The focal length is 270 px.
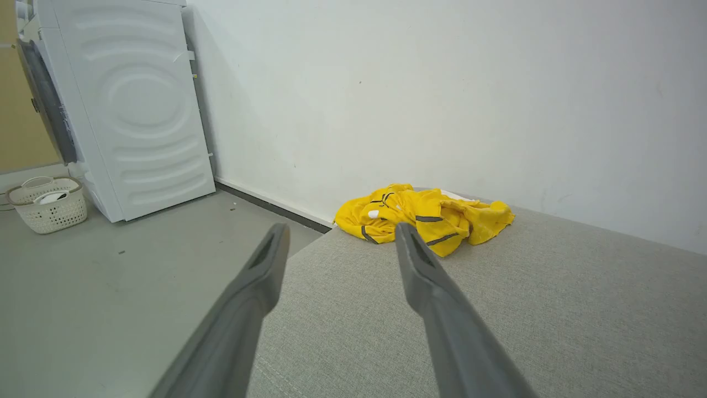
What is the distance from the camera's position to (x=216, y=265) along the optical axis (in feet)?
3.22

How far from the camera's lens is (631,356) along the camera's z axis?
0.728 feet

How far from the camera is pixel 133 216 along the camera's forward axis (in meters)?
1.20

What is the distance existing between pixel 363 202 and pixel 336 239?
0.09 metres

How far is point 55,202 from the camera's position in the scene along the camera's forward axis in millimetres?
1112

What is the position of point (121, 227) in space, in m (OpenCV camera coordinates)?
(-1.054, 0.164, 1.216)

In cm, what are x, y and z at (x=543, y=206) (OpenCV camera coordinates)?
(44.5, 3.5, 63.0)

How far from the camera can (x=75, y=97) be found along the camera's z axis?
95.6 cm

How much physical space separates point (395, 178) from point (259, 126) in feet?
2.24

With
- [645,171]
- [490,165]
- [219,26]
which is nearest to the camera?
[645,171]

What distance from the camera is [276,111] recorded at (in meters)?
1.09

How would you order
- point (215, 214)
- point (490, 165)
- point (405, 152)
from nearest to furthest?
1. point (490, 165)
2. point (405, 152)
3. point (215, 214)

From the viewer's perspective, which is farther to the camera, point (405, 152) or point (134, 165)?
point (134, 165)

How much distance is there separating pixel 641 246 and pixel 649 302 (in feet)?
0.51

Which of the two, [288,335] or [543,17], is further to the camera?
[543,17]

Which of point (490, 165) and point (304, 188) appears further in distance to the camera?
point (304, 188)

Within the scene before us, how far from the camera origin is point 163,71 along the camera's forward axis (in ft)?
3.84

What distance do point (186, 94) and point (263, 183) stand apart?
54.5cm

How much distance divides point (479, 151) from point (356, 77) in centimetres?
41.2

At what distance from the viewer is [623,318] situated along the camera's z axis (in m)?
0.26

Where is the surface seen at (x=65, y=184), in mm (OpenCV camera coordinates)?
(-1336, -33, 1213)

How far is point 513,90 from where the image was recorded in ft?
1.95

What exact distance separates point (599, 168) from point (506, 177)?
17.7 centimetres
